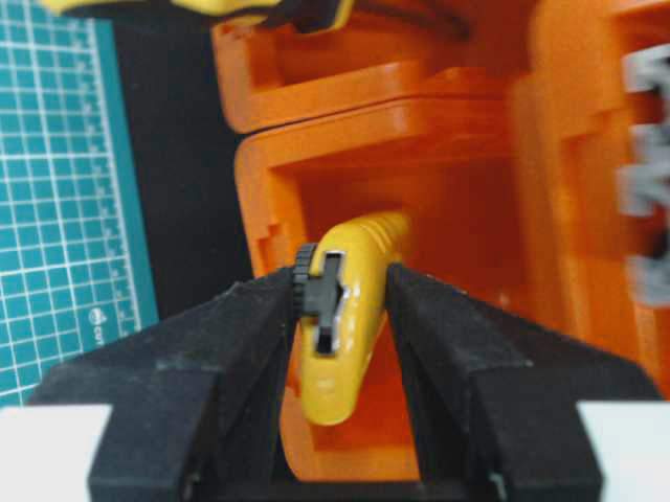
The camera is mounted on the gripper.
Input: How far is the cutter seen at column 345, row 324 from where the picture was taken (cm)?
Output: About 13.8cm from the camera.
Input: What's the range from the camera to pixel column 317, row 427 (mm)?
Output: 205mm, roughly.
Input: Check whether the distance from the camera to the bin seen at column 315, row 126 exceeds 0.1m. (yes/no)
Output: yes
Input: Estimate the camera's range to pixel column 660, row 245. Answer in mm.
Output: I'd say 96mm.
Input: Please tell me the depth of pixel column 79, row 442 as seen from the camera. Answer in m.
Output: 0.074m or so.
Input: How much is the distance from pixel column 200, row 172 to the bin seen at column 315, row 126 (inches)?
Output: roughly 7.1in
